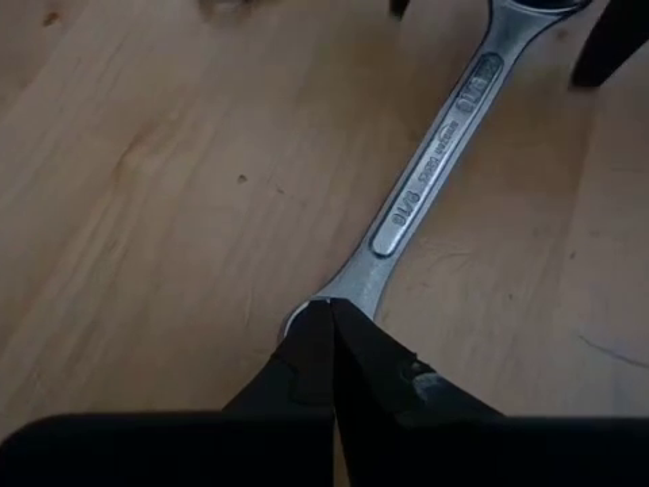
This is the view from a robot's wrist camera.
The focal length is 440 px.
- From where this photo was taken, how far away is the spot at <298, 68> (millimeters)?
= 124
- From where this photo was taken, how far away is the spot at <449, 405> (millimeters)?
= 61
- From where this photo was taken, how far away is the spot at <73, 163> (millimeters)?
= 112
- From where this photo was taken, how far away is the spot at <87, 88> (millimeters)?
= 119
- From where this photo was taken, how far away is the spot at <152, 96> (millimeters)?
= 119
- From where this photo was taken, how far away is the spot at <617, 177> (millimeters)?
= 120
